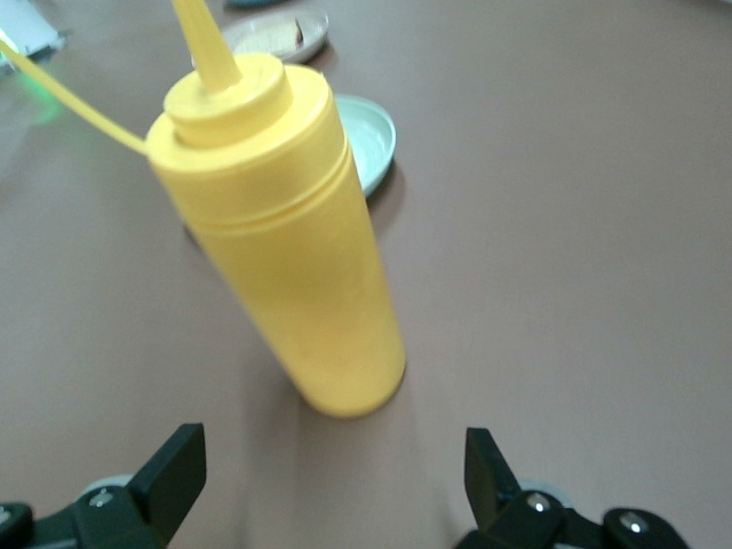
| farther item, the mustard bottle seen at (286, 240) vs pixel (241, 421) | pixel (241, 421) |
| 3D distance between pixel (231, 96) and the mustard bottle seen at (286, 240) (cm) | 4.5 |
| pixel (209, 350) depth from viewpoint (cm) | 29.2 |
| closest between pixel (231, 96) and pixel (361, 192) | pixel (231, 96) |
